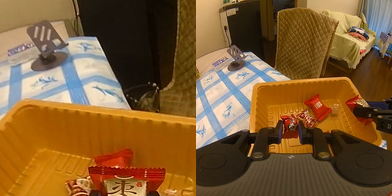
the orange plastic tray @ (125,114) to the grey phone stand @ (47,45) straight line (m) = 0.326
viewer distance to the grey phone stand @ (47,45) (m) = 0.559
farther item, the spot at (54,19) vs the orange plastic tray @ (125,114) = spot at (54,19)
